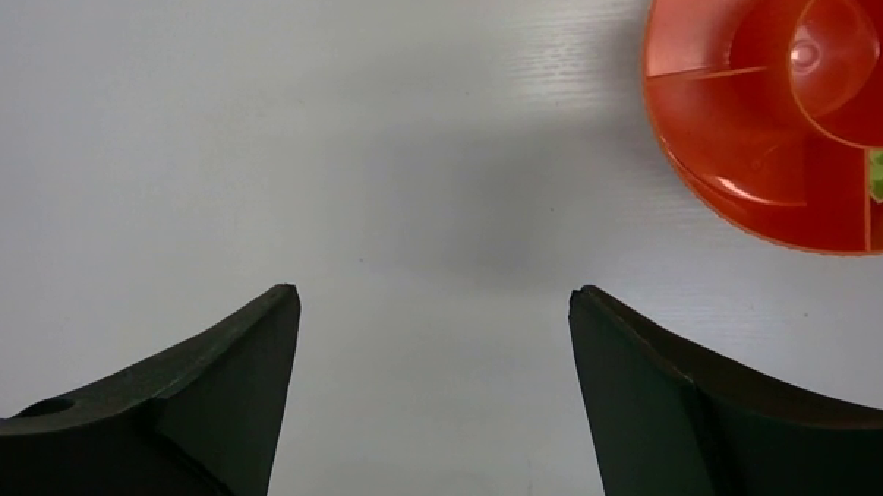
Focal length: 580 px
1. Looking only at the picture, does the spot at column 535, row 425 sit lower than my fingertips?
Yes
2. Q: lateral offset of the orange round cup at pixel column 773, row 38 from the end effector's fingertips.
Right by 11.9 cm
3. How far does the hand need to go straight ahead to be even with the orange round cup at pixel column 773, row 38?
9.5 cm
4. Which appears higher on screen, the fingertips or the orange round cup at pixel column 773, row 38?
The orange round cup at pixel column 773, row 38
